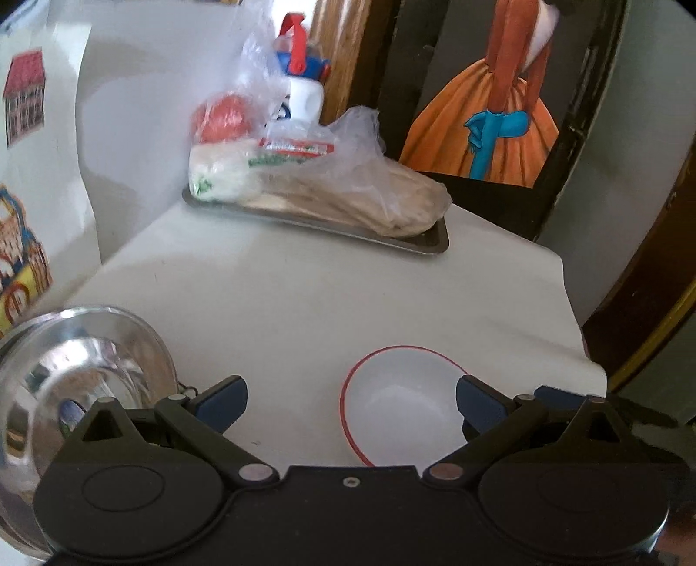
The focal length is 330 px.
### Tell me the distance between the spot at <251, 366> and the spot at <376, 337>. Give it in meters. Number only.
0.096

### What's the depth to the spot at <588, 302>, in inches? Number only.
38.5

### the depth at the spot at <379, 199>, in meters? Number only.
0.314

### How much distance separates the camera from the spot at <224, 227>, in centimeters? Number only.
30.8

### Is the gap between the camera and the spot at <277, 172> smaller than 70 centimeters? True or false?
true

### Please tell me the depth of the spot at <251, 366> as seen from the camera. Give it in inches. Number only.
8.1

